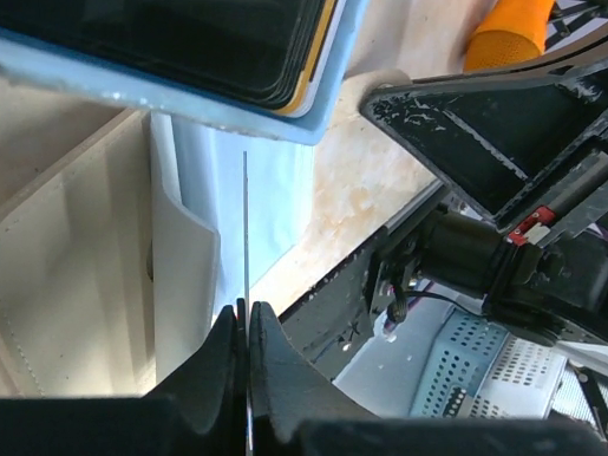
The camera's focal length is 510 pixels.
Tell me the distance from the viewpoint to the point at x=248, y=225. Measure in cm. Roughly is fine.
18 cm, roughly.
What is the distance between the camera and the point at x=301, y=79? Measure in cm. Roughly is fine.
The point at x=301, y=79 sits about 8 cm away.
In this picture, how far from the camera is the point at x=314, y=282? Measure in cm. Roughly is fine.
It's about 31 cm away.
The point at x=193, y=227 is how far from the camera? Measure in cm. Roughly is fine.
15 cm.
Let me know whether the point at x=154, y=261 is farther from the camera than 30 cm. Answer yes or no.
No
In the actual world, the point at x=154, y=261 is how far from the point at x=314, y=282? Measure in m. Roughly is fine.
Around 0.16 m.
